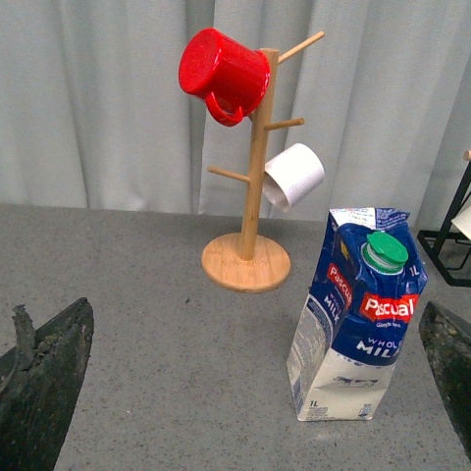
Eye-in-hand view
Input: If a loop walks image rows from top to bottom, which of the cup at x=294, y=172 or the red mug at x=228, y=74 does it hit last?
Output: the cup
Input: Would rotating the camera to the left push the milk carton at x=369, y=282 further from the centre of view?
Output: yes
Input: Counting everything to the gripper's left as seen by the camera, is the cup at x=294, y=172 one of the things counted?
Output: no
Input: Taking image rows numbered from the top, is the row of the red mug at x=228, y=74 minus the row of the cup at x=294, y=172 positive or negative?
Output: negative
